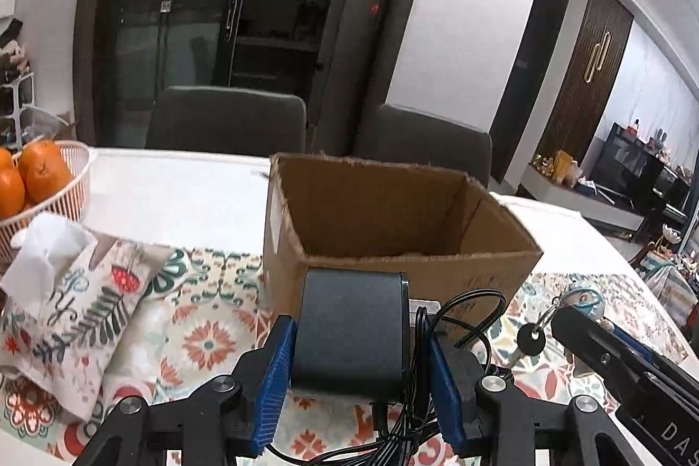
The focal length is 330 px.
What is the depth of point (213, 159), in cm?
57.7
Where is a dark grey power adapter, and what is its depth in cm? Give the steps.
Position in the image: (353, 326)
Edge pixels: (297, 327), (409, 341)
Apparent size = √((409 - 297)² + (341 - 327)²) = 113 px
Actual size ≈ 3.9 cm
Depth = focal length × actual size / apparent size = 330 × 3.9 / 113 = 11.4 cm
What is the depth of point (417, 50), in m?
1.239
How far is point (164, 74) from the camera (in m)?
1.199
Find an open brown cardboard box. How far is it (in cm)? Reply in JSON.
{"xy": [393, 224], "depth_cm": 38.5}
